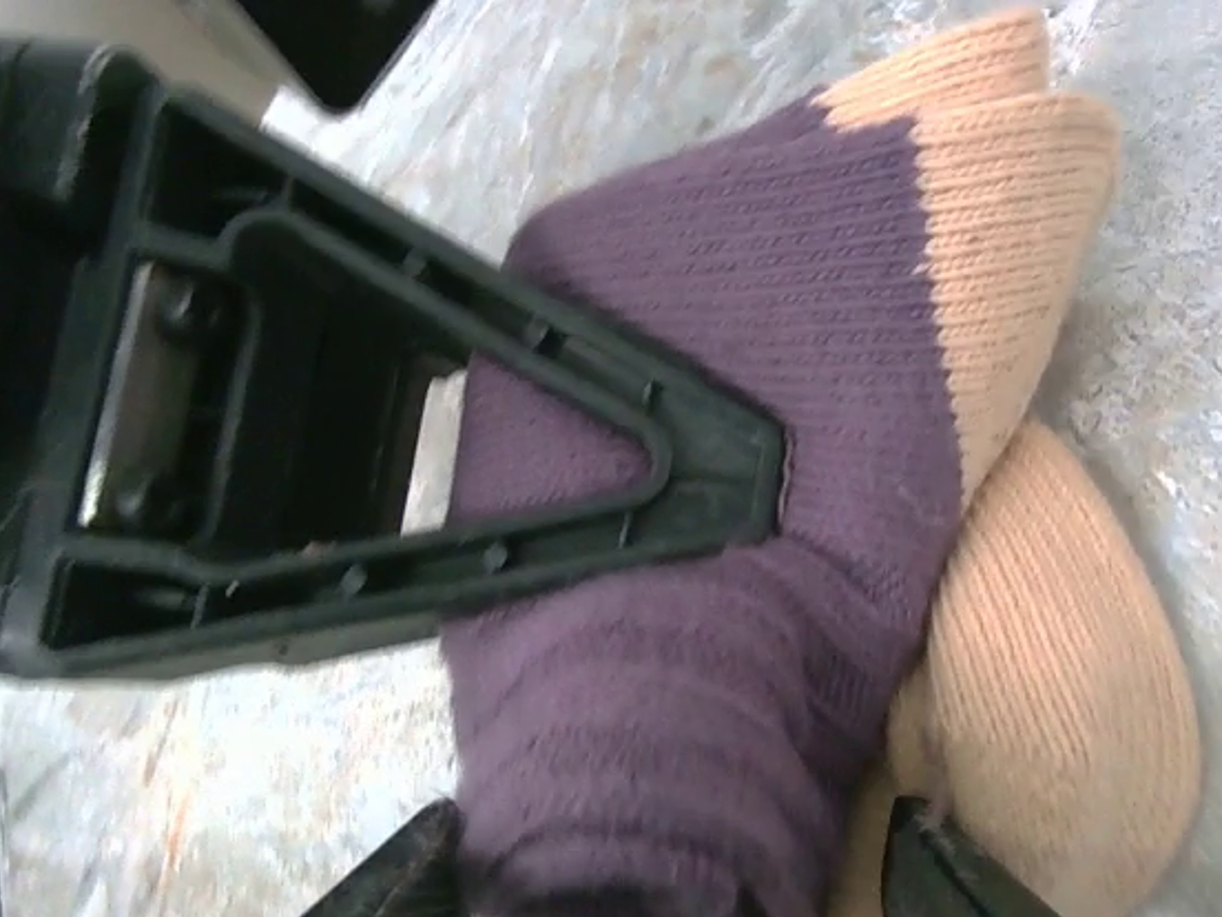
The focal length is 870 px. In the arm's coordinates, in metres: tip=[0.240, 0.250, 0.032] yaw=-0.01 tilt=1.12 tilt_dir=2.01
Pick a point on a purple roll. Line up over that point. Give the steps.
Purple roll: pixel (696, 665)
Where the gripper would land: (677, 849)
Offset right in the image ≈ 0.015 m
Offset up in the image ≈ 0.014 m
Image right, in the arm's axes = (cos(yaw), sin(yaw)) = (cos(-0.01), sin(-0.01)) = (1.000, -0.010)
Image up, in the arm's axes = (-sin(yaw), cos(yaw)) = (0.010, 1.000)
Move = offset right · image right + offset up · image up = 0.015 · (1.000, -0.010) + 0.014 · (0.010, 1.000) = (0.015, 0.014) m
New position = tip + move = (0.240, 0.250) + (0.015, 0.014) = (0.255, 0.264) m
Distance to move = √(0.015² + 0.014²) = 0.021 m
Lined up before the move (within 0.02 m)? 0.021 ≥ 0.02, so no
